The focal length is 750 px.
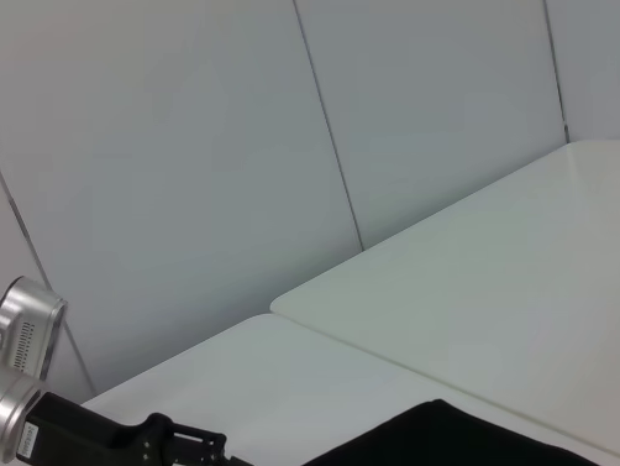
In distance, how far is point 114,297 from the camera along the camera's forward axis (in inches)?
33.61

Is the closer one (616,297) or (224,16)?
(616,297)

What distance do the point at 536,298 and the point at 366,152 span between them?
339mm

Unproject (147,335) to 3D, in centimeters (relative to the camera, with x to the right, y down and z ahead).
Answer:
(-19.2, 12.1, 88.0)

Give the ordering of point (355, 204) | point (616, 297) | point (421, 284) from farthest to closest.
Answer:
point (355, 204), point (421, 284), point (616, 297)

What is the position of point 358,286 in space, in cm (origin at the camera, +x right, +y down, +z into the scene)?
(5.7, 6.2, 87.8)

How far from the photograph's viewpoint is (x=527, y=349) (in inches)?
25.35

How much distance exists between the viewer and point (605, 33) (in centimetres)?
101.3

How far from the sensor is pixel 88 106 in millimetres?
802

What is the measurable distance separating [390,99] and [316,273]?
0.249m

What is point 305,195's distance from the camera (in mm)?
953

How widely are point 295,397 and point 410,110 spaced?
0.476m

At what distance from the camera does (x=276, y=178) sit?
92.8cm

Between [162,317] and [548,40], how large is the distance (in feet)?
2.213

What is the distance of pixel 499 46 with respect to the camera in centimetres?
104.9

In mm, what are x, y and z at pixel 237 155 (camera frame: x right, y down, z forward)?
(-87, -94, 897)

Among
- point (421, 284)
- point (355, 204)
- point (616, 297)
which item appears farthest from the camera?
point (355, 204)

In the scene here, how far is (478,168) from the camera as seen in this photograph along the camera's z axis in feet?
3.531

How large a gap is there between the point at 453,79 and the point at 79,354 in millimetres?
601

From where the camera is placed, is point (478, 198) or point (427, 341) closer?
point (427, 341)

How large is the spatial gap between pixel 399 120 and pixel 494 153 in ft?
0.567

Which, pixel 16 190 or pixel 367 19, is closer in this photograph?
pixel 16 190

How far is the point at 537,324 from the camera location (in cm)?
68.0
